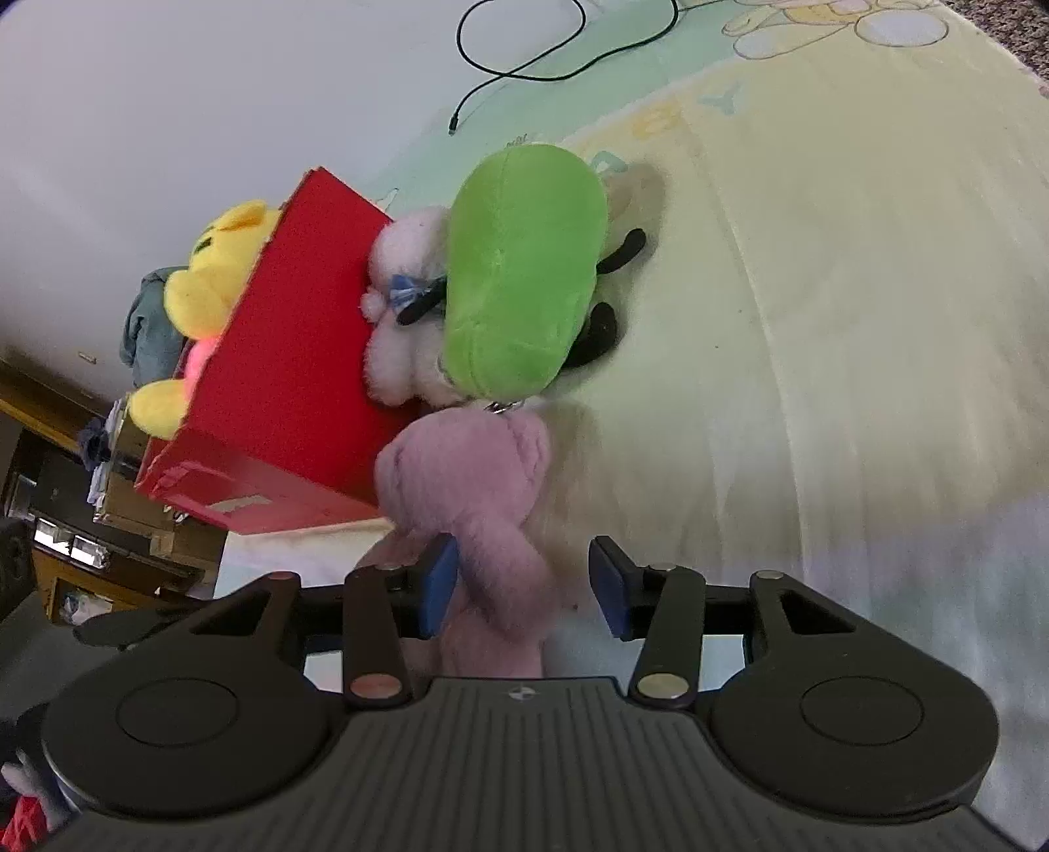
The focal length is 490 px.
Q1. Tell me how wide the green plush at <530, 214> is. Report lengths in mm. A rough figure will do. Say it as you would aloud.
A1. sixty-eight millimetres

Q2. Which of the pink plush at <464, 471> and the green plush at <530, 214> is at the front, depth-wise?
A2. the pink plush

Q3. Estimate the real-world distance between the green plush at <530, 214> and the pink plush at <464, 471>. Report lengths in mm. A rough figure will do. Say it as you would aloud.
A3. one hundred fourteen millimetres

